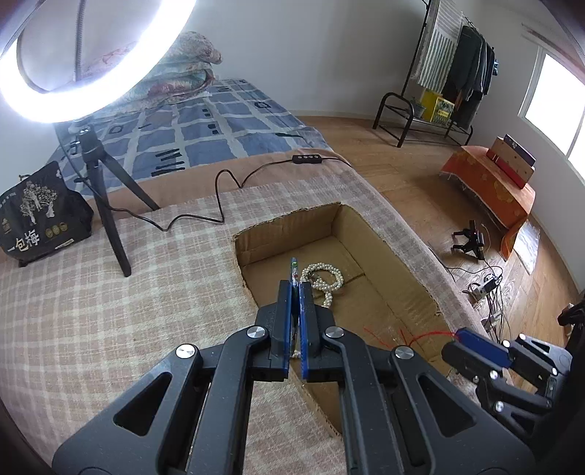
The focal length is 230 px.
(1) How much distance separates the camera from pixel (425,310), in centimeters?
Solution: 22.9 centimeters
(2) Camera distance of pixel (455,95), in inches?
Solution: 57.5 inches
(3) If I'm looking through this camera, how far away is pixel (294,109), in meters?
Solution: 1.530 meters
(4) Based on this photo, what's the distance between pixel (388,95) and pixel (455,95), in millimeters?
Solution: 874 millimeters
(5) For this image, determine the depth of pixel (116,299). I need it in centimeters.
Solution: 21.8 centimeters
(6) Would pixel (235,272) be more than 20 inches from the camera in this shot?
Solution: No
